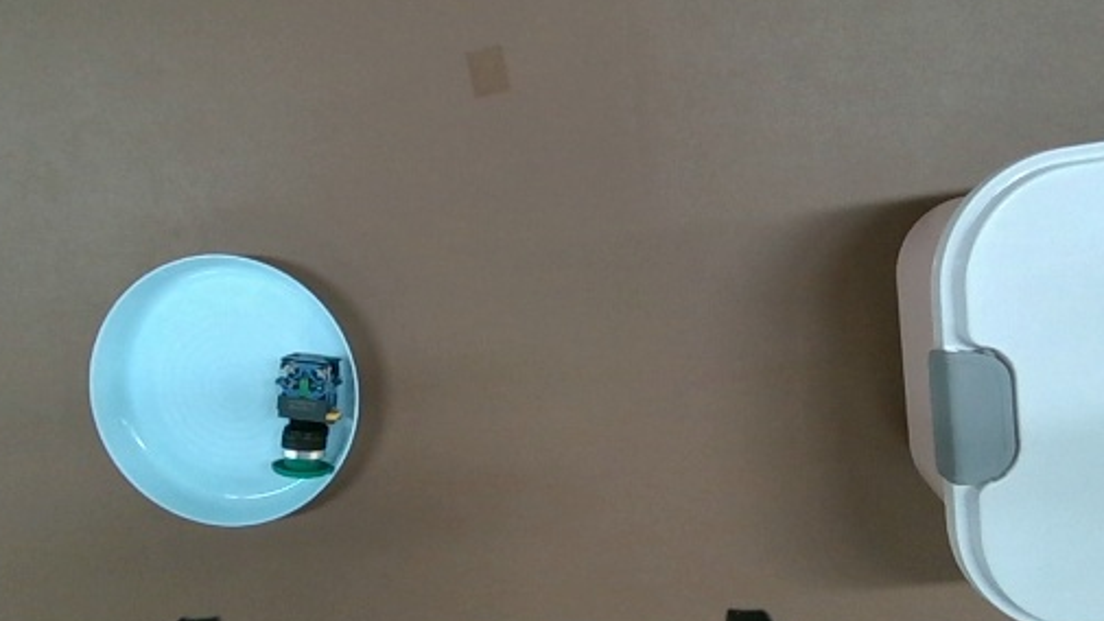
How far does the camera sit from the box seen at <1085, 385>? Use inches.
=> 15.3 in
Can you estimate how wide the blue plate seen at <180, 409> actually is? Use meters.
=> 0.186 m
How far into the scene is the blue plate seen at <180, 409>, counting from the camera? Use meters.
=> 0.584 m
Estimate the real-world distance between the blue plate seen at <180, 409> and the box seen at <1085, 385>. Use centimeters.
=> 53.8 cm
